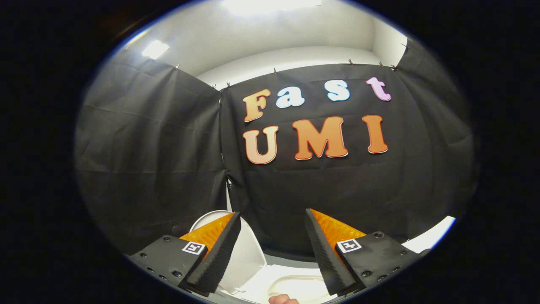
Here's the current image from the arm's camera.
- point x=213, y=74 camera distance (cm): 180.5
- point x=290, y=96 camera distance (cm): 113.2
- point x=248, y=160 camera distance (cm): 128.7
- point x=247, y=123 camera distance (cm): 130.5
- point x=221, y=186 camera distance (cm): 126.1
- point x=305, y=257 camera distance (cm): 103.0
